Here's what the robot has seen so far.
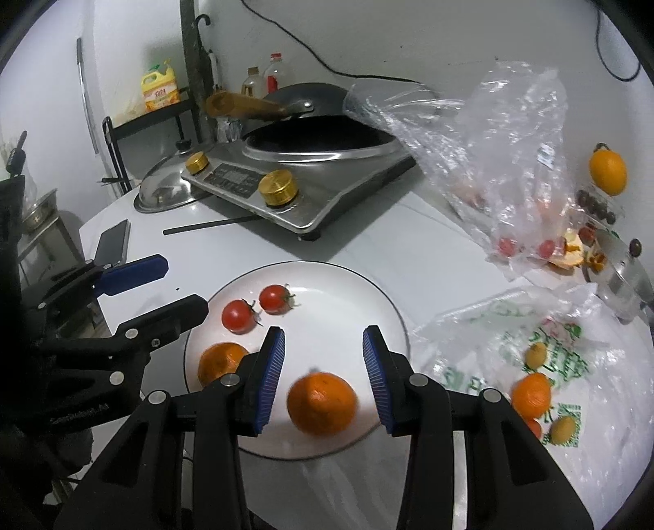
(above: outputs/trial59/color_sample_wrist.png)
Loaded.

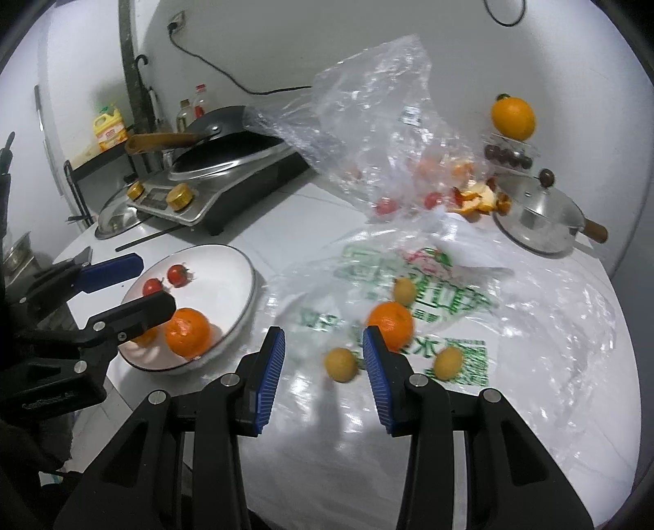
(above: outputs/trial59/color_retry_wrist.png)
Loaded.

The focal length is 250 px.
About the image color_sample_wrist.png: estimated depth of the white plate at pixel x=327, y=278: 235mm.
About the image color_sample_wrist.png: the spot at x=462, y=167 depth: 307mm.
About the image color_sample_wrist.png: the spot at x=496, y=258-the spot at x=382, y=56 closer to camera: The spot at x=496, y=258.
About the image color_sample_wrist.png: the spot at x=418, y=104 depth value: 361mm.
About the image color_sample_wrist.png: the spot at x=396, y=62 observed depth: 436mm.
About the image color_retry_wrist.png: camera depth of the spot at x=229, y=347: 210mm.
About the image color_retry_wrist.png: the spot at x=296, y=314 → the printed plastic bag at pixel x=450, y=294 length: 157mm.
